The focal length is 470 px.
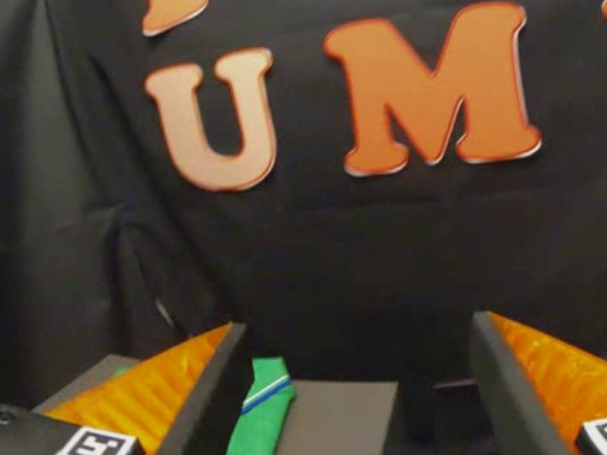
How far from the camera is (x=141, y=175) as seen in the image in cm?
126.8

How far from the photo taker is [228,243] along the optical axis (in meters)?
1.222

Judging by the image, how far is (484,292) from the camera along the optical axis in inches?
38.52

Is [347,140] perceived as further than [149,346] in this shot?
No

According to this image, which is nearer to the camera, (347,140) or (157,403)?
(157,403)

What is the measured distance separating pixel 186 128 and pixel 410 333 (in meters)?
0.801

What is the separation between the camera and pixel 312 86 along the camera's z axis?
93.6cm

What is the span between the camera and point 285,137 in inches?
39.81

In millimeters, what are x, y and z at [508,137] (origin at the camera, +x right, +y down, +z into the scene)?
(393, -189, 818)

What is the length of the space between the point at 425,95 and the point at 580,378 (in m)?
0.839

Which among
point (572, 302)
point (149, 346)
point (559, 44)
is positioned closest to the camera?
point (559, 44)

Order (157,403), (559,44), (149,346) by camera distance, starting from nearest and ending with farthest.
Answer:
(157,403)
(559,44)
(149,346)

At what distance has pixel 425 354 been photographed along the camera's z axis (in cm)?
113.2

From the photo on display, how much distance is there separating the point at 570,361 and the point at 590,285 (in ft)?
3.082

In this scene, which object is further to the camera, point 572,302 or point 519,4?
point 572,302

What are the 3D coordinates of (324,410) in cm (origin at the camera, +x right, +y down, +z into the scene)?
(1.7, 22.2, 45.7)

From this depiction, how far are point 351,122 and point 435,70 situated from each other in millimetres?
214

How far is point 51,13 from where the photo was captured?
1093 mm

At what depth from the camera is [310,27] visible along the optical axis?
89.4cm

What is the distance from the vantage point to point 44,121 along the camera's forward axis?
42.99 inches

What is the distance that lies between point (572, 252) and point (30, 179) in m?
1.288

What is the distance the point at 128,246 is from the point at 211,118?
52.3 cm

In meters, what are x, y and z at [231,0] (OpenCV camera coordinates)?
(-0.182, -0.587, 0.946)
